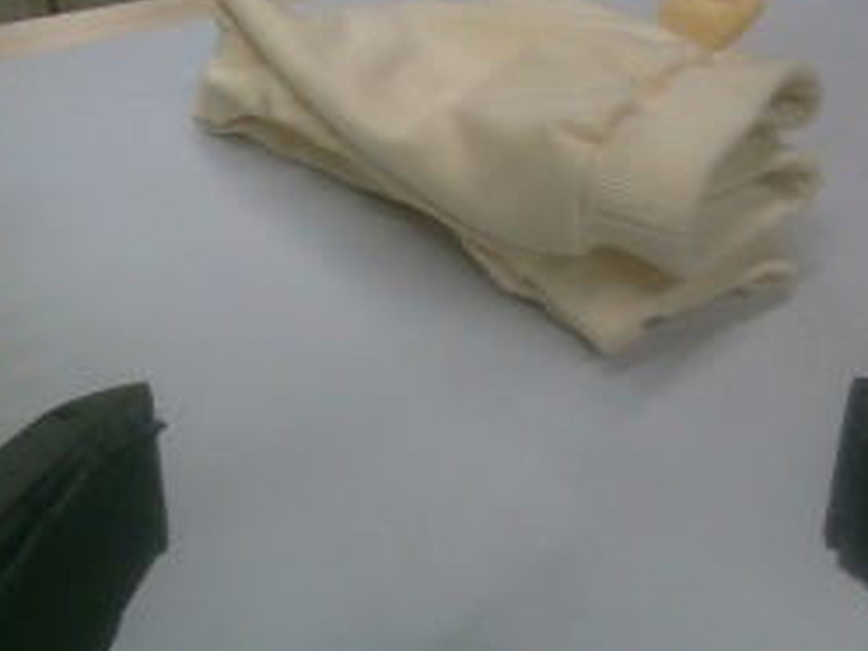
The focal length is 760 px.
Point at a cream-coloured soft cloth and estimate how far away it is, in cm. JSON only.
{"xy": [516, 110], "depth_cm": 20.0}
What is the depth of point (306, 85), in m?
0.244
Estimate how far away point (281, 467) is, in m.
0.183
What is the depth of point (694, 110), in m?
0.198
